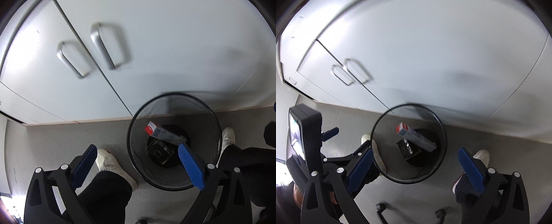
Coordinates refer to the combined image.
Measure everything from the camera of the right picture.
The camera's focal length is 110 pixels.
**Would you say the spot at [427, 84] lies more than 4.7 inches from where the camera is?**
yes

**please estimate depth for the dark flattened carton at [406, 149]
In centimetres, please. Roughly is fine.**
45 centimetres

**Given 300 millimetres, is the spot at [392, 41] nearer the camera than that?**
yes

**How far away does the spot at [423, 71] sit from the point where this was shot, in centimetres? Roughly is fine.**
19 centimetres

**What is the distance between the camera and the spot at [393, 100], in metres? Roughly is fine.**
0.36 metres

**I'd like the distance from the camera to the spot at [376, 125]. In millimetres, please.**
349 millimetres

